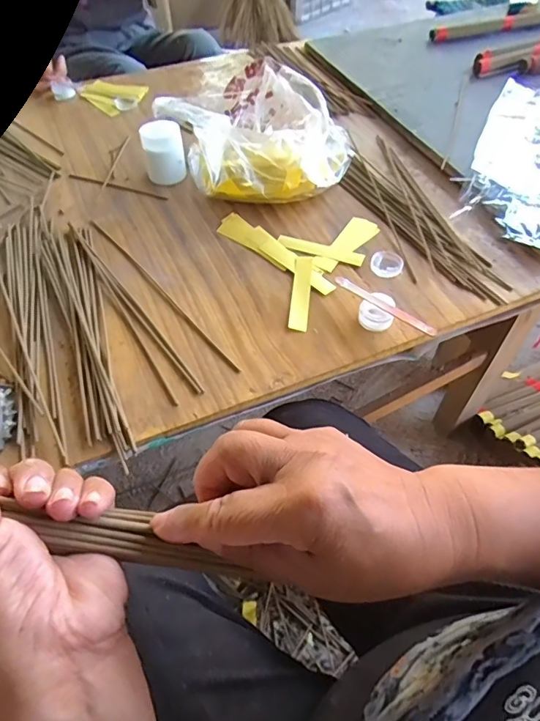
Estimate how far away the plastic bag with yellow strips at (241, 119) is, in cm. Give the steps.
Opposite edges: (228, 55), (315, 196)
True size: about 23.9 cm
Size in pixels = sqrt((315 - 228)^2 + (196 - 55)^2) = 166 px
Focal length: about 460 px
Distance = focal length * true size / size in pixels = 460 * 23.9 / 166 = 66.2 cm
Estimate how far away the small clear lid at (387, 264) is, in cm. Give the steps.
Opposite edges: (369, 264), (404, 264)
True size: about 4.2 cm
Size in pixels = 404 - 369 = 35 px
Distance = focal length * true size / size in pixels = 460 * 4.2 / 35 = 55.2 cm
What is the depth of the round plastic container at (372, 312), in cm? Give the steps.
Opposite edges: (376, 292), (376, 332)
True size: about 4.4 cm
Size in pixels = 332 - 292 = 40 px
Distance = focal length * true size / size in pixels = 460 * 4.4 / 40 = 50.6 cm
